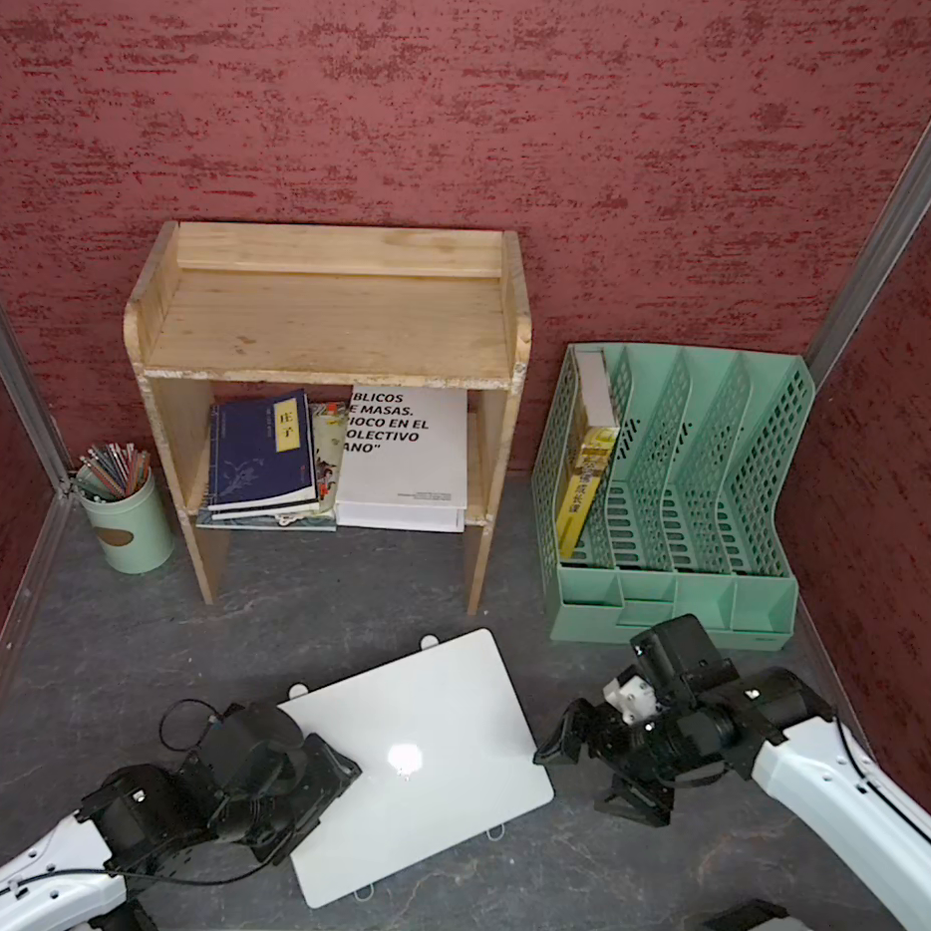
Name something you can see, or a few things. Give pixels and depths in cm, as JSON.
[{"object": "green pencil cup", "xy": [142, 543], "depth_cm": 106.3}, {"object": "yellow book", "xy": [572, 529], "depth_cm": 106.1}]
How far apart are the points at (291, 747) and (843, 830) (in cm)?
40.0
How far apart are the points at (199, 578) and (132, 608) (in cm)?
13.2
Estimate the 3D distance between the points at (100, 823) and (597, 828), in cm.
59.3
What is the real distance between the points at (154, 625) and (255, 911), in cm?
42.3
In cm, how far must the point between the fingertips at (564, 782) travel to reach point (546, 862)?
13.4
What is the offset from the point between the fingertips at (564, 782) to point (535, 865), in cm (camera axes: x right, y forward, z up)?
-1.6, 6.7, -11.9
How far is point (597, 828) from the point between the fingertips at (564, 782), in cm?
14.0
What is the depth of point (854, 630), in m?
1.022
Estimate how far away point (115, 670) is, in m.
0.999
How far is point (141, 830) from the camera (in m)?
0.522
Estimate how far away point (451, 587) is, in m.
1.086
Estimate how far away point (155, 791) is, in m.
0.549
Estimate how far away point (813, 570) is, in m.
1.119
